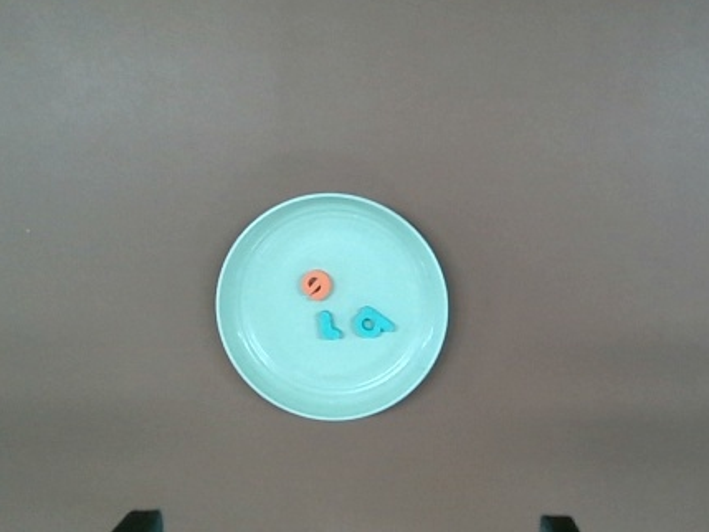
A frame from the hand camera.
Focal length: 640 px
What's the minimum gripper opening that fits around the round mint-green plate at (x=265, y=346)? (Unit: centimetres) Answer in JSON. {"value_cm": 20.1}
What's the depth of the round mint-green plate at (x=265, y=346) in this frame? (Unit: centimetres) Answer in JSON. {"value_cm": 56.9}
